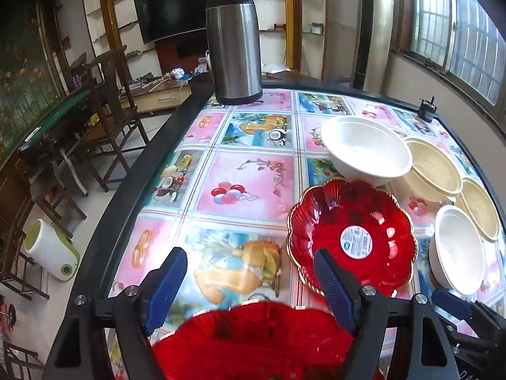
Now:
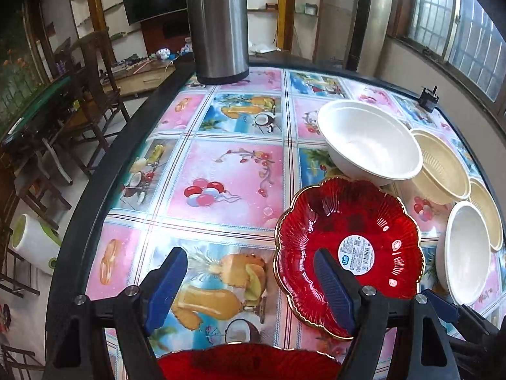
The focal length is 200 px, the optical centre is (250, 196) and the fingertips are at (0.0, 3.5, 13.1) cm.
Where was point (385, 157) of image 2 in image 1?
[378, 161]
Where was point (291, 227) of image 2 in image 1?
[299, 219]
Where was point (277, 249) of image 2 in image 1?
[288, 236]
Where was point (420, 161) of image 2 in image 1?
[410, 162]
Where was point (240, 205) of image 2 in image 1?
[258, 203]
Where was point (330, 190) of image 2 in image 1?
[332, 189]
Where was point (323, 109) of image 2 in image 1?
[326, 125]
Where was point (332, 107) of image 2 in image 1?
[334, 123]
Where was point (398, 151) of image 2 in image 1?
[390, 155]
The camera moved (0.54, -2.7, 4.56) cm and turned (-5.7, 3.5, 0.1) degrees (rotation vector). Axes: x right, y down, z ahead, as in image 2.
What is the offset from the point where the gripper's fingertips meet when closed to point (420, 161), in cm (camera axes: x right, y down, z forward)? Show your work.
Same point in image 1: (410, 162)
Lens distortion: too large to triangulate
Depth ≈ 17.6 cm
Right of the camera ≈ 20.9 cm
Down from the camera ≈ -4.4 cm
Offset = (right, down, depth) - fingertips = (20.9, -4.4, 17.6) - (0.0, 3.5, 13.1) = (20.9, -7.9, 4.5) cm
Is that point where the fingertips would close? no
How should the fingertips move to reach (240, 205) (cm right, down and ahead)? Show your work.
Same point in image 1: (258, 203)
Lens distortion: small
With the camera's turn undone = (258, 203) rotated by (5.7, -3.5, -0.1) degrees = (246, 183)
Parallax in y = 183 - 205 = -22 px
Pixels from centre = 183 - 196 = -13 px
Depth = (focal length · move down - pixels from centre · move ahead) / parallax = (200 · (-2.7) - (-13) · 4.56) / (-22) = (-540 - (-59.28)) / (-22) = -480.72 / (-22) = 21.9 cm
Right of the camera = (x - centre x) · depth / focal length = (240 - 250) · 21.9 / 200 = -1.1 cm
Down from the camera = (y - centre y) · depth / focal length = (205 - 196) · 21.9 / 200 = 1.0 cm
Offset = (right, down, depth) - fingertips = (-1.1, 1.0, 21.9) - (0.0, 3.5, 13.1) = (-1.1, -2.5, 8.8) cm
Is that point where the fingertips would close? no
